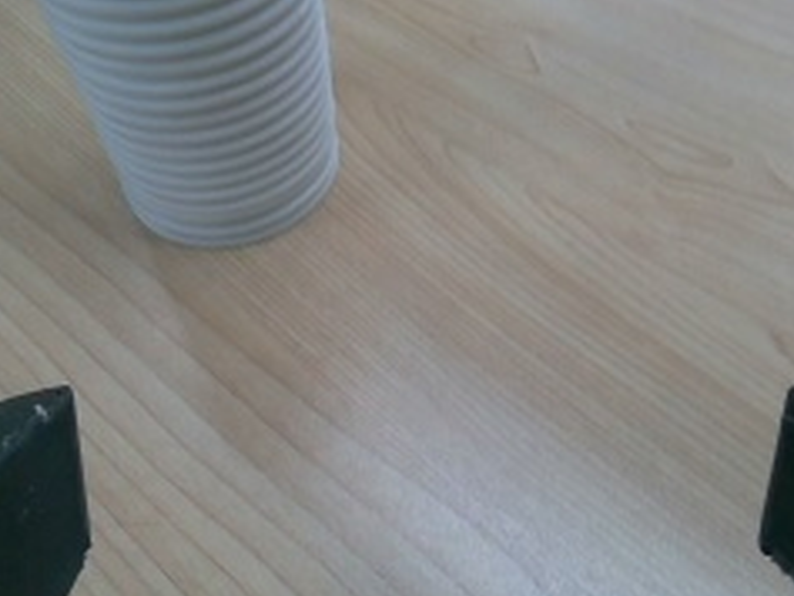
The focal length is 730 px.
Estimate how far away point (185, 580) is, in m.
0.177
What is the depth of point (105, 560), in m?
0.181
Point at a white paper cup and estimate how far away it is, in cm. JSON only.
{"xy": [192, 45], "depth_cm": 17.0}
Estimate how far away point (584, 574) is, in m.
0.171
